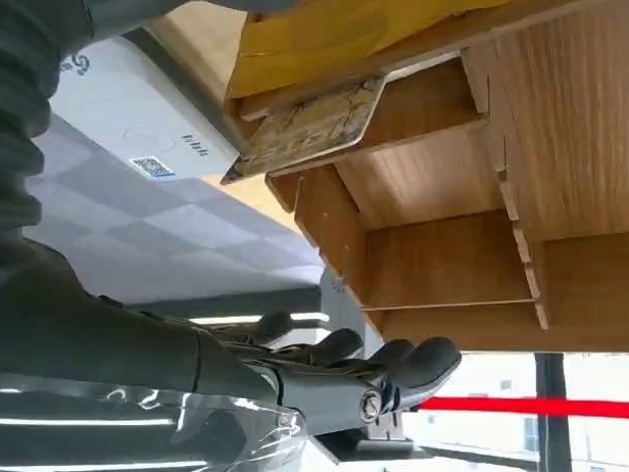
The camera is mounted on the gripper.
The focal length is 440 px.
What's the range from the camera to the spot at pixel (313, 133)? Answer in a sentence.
Relative to the camera, the spot at pixel (313, 133) sits at a depth of 5.7 inches.
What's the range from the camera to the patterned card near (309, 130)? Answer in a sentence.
Relative to the camera, the patterned card near (309, 130) sits at a depth of 5.8 inches.
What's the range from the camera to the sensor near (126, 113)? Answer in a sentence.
Relative to the camera, the sensor near (126, 113) sits at a depth of 10.5 inches.
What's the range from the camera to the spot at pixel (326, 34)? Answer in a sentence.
Relative to the camera, the spot at pixel (326, 34) sits at a depth of 6.9 inches.
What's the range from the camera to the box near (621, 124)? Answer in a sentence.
Relative to the camera, the box near (621, 124) sits at a depth of 7.2 inches.
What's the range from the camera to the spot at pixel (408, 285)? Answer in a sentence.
Relative to the camera, the spot at pixel (408, 285) sits at a depth of 9.8 inches.
